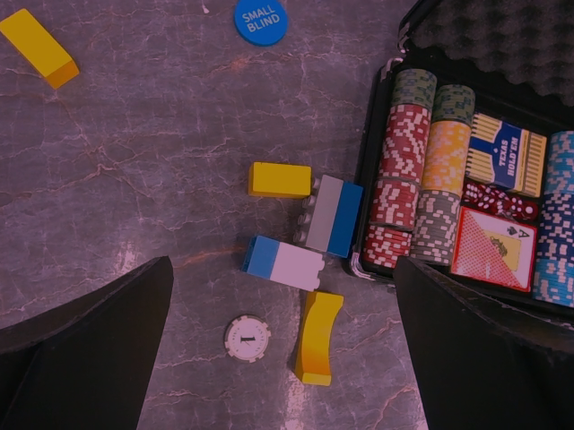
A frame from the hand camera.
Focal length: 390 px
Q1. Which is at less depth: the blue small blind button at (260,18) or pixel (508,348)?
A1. pixel (508,348)

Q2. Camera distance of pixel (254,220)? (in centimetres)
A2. 34.4

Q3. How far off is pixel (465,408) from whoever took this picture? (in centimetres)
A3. 9.0

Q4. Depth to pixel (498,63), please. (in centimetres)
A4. 36.0

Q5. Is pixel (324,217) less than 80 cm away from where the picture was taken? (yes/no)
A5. Yes

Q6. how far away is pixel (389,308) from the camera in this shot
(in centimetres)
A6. 36.8

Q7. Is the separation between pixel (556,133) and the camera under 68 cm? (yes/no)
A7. Yes

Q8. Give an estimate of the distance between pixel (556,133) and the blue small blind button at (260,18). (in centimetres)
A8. 32.3

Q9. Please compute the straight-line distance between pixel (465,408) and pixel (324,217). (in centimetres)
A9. 24.1

